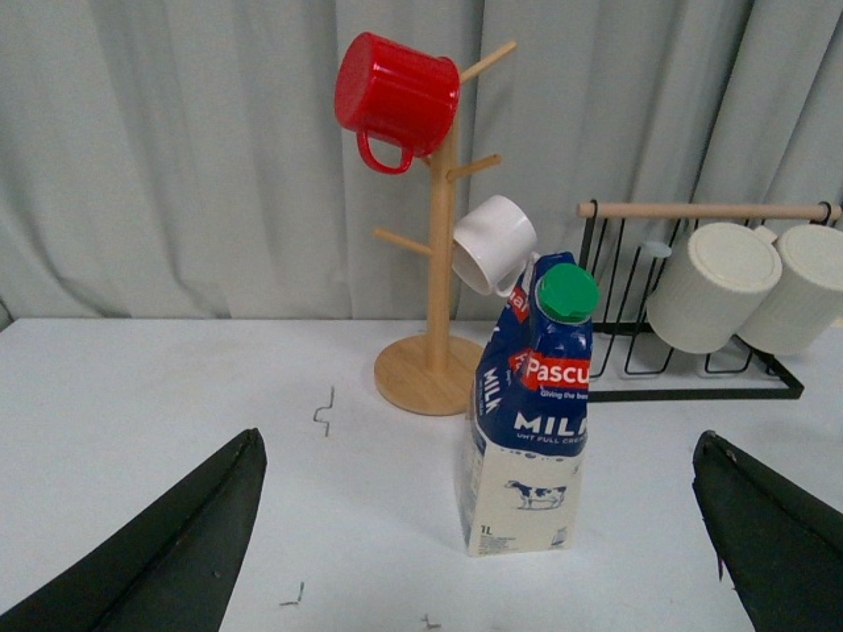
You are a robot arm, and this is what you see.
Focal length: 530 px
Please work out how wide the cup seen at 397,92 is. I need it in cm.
8.8
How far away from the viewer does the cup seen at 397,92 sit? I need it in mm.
358
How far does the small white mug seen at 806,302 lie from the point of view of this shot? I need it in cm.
43.4
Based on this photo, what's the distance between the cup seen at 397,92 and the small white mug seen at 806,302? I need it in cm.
37.3
